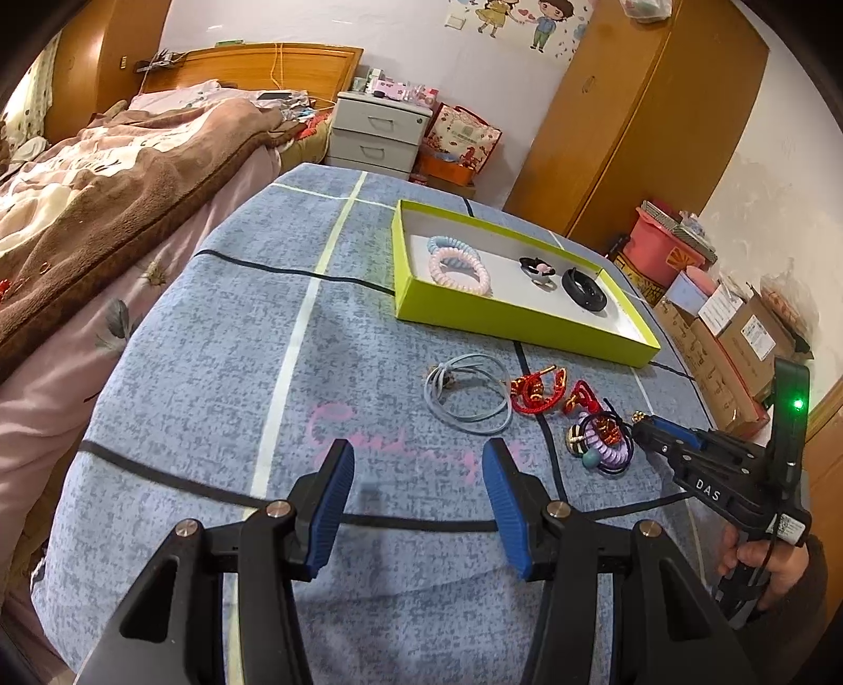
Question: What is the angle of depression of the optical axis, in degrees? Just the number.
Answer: 41

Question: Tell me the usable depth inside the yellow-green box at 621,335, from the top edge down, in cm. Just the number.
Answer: 3.0

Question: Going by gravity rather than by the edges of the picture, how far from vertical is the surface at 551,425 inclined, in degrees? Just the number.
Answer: 90

